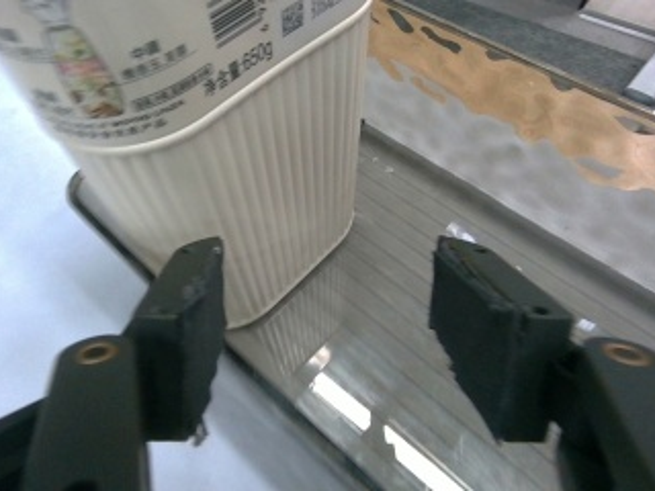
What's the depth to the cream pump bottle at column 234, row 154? 11.8 cm
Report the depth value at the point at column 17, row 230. 22.3 cm
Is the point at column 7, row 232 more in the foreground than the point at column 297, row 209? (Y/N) N
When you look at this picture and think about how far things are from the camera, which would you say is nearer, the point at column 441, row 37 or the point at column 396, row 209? the point at column 441, row 37
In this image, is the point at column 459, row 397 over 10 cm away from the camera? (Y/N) Y
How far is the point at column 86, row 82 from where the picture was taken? 8.1 cm
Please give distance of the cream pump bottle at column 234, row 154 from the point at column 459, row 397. 13.1 cm
